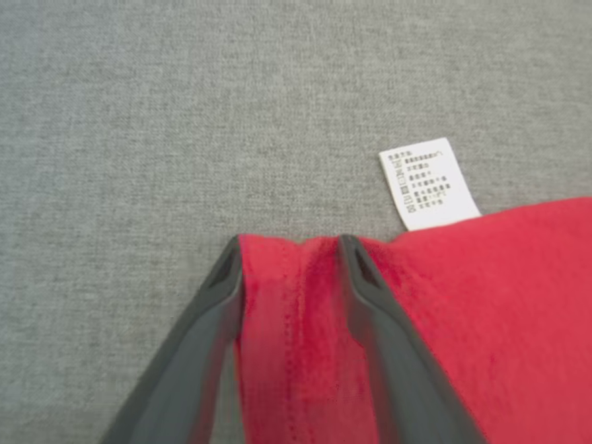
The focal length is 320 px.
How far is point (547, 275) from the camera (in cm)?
10.3
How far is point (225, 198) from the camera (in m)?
0.104
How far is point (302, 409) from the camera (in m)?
0.092
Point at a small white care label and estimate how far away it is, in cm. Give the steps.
Pixel: (429, 182)
Opposite edges: (415, 143), (443, 225)
Span in the image = sqrt((443 - 415)^2 + (225 - 143)^2) = 87 px
Physical span: about 2.9 cm
Depth = focal length * physical span / span in the image = 320 * 2.9 / 87 = 10.7 cm
